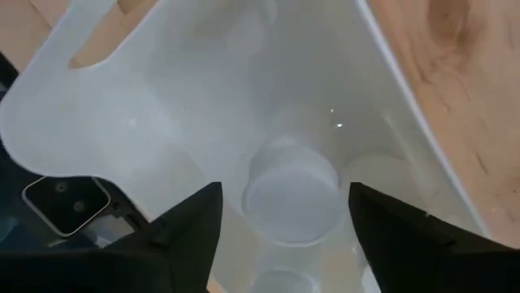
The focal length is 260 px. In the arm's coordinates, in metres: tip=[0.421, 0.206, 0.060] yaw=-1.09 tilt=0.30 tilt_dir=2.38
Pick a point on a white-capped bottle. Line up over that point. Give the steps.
White-capped bottle: at (291, 190)
Spot straight below the gripper: (289, 192)
Gap right in the image ≈ 0.003 m
Gap up in the image ≈ 0.010 m
Image right, in the arm's axes = (cos(yaw), sin(yaw)) = (cos(-1.09), sin(-1.09)) = (0.462, -0.887)
Image up, in the arm's axes = (-sin(yaw), cos(yaw)) = (0.887, 0.462)
Move = gap right * image right + gap up * image up = 0.003 * (0.462, -0.887) + 0.010 * (0.887, 0.462) = (0.010, 0.002) m
Target = tip + move = (0.421, 0.206) + (0.010, 0.002) = (0.431, 0.208) m
Length of the move = sqrt(0.010^2 + 0.002^2) = 0.010 m
Already lined up (within 0.02 m)? 0.010 < 0.02, so yes
